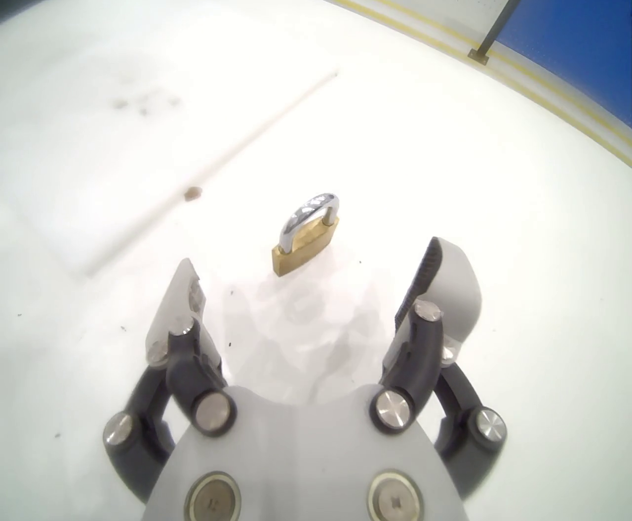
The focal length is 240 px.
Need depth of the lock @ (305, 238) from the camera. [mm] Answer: 152 mm
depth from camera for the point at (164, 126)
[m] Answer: 0.200 m
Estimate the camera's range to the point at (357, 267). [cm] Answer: 17.4 cm
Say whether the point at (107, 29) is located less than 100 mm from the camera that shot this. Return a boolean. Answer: false
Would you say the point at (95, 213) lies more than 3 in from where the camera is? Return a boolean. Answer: true
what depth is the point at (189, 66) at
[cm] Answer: 23.3 cm
